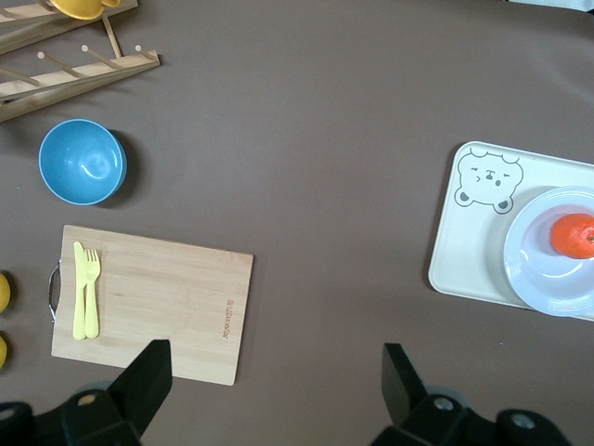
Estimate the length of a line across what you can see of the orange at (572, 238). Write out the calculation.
True span ≈ 7.2 cm
Opposite edges: (572, 214), (572, 257)
Span in the image = 257 - 214 = 43 px
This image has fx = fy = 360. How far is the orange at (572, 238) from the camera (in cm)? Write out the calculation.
Distance = focal length × true span / span in the image = 360 × 7.2 / 43 = 60.3 cm
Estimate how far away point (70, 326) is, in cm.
63.1
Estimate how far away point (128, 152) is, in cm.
61.7
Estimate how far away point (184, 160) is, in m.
0.62
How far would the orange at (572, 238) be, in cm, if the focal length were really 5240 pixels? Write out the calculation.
Distance = focal length × true span / span in the image = 5240 × 7.2 / 43 = 877.4 cm
